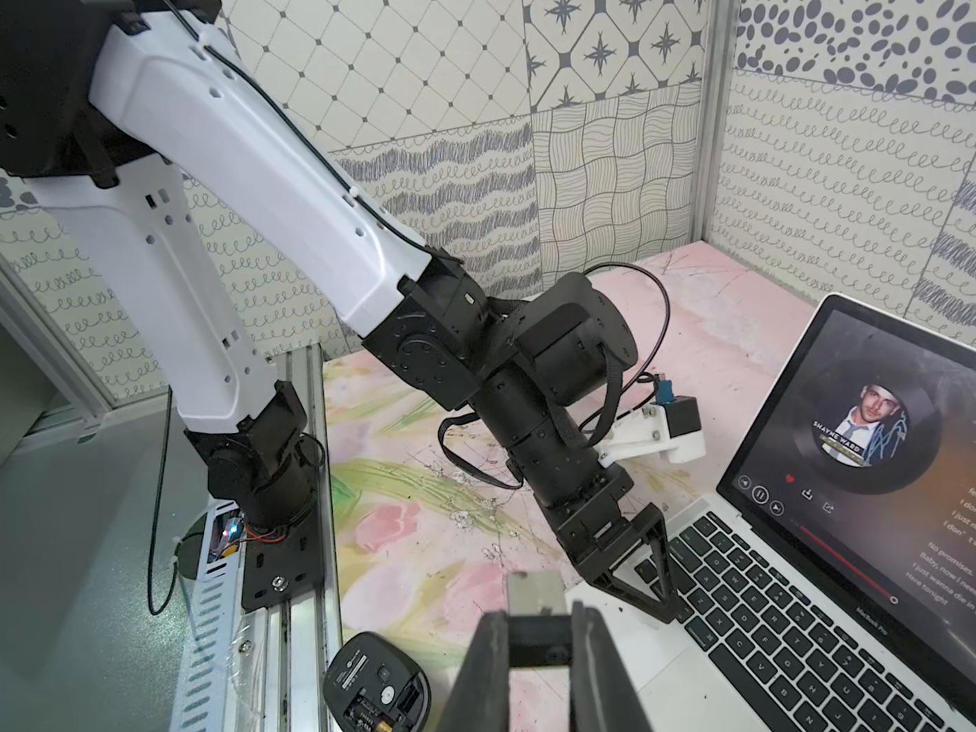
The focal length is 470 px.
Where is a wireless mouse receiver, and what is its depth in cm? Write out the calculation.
Location: (536, 594)
Endpoints: (507, 594), (565, 592)
Apparent size = √((565 − 507)² + (594 − 592)²) = 58 px
Actual size ≈ 1.2 cm
Depth = focal length × actual size / apparent size = 470 × 1.2 / 58 = 9.7 cm
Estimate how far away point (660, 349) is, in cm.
65.4
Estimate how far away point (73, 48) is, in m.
0.23
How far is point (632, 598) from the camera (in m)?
0.32
